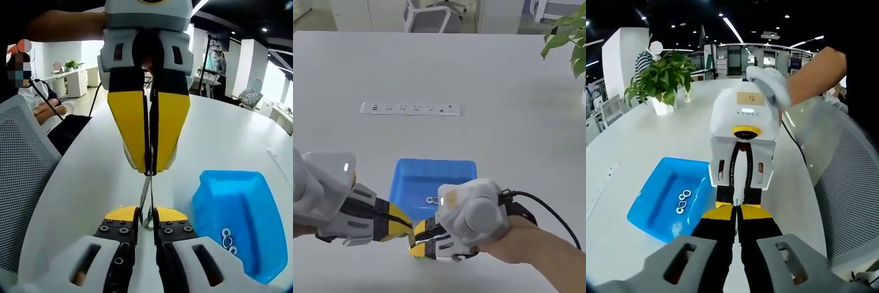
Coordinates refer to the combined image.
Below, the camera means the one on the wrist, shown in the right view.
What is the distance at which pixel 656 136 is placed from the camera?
0.44 metres

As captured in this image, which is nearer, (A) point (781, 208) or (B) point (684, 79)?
(A) point (781, 208)

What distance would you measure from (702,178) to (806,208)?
227mm

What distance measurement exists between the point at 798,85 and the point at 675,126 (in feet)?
1.56

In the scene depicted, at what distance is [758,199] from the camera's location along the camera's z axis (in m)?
0.15

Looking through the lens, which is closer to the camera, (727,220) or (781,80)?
(727,220)

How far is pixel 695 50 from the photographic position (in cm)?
433.5

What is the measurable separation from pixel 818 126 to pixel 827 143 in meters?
0.07

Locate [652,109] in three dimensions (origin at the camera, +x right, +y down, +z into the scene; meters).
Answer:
(-0.552, -0.248, 0.736)

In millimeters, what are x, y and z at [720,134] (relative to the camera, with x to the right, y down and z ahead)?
(-13, -13, 132)

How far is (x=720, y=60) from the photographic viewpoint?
5291 mm

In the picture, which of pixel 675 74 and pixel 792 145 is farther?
pixel 675 74

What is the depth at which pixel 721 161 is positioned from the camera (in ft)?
0.55

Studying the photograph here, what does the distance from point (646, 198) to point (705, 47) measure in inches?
81.86

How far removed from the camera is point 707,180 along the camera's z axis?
234mm

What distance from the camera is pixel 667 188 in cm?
25.4

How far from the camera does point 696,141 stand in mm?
404
